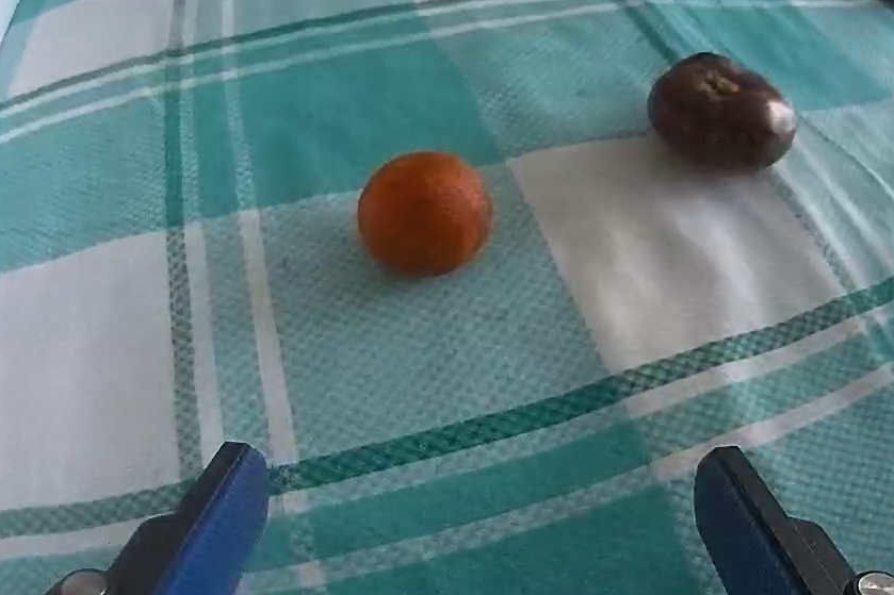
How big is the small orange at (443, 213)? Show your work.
True size ≈ 3.2 cm
Opposite edges: (357, 213), (492, 213)
Size in the image = 492 - 357 = 135 px
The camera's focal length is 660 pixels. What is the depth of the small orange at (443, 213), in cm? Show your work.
Depth = focal length × true size / size in the image = 660 × 3.2 / 135 = 15.6 cm
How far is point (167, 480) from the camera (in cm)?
13.2
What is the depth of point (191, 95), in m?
0.21
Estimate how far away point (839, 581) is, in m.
0.07
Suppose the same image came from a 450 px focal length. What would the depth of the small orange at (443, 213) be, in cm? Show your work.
Depth = focal length × true size / size in the image = 450 × 3.2 / 135 = 10.7 cm
